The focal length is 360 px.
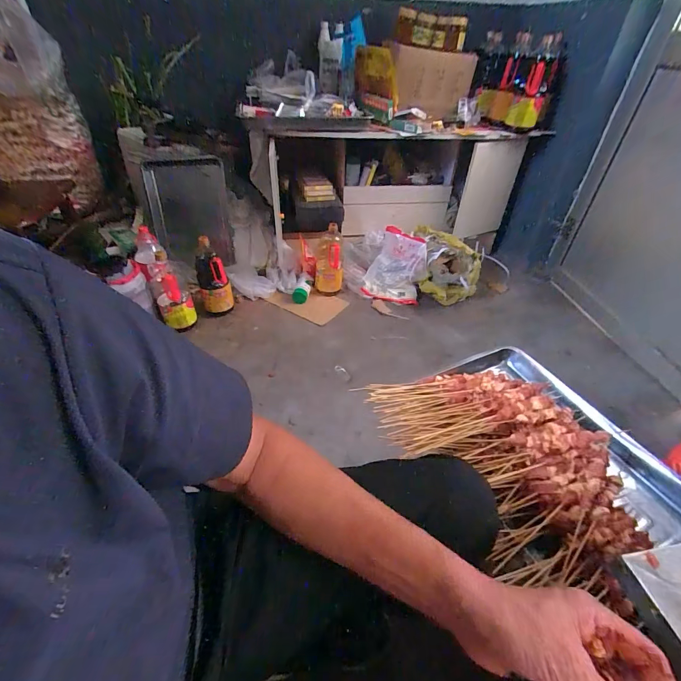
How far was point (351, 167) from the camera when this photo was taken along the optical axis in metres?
1.44

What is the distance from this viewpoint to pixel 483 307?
1443 millimetres

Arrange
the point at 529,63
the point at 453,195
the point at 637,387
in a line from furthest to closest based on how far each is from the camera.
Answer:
1. the point at 453,195
2. the point at 529,63
3. the point at 637,387

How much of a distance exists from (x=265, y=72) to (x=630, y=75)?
124.1cm

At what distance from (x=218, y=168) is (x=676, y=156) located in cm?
154.2

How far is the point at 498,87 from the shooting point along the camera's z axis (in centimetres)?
132.9

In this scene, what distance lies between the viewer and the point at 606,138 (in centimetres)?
130.6

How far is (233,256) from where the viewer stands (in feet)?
4.79

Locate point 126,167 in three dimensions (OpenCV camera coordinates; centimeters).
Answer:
(-83.1, -66.9, 138.6)

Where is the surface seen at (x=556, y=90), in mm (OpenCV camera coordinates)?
(773, -894, 1296)

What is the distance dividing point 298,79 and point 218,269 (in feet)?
2.71

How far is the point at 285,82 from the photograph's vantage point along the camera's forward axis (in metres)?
1.38

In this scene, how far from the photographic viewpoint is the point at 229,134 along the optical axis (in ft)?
4.17

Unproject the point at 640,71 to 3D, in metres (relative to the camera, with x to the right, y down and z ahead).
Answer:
(0.957, -0.857, 1.160)

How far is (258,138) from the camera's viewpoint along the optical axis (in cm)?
131.4

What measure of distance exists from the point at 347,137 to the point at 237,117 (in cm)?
39.4

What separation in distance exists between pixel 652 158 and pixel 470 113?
2.074 ft

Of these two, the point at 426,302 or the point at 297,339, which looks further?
the point at 426,302

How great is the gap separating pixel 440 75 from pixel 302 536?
1540 mm

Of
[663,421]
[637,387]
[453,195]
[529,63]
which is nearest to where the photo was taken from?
[663,421]

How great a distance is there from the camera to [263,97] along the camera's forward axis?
1.24 metres

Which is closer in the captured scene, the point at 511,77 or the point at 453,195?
the point at 511,77
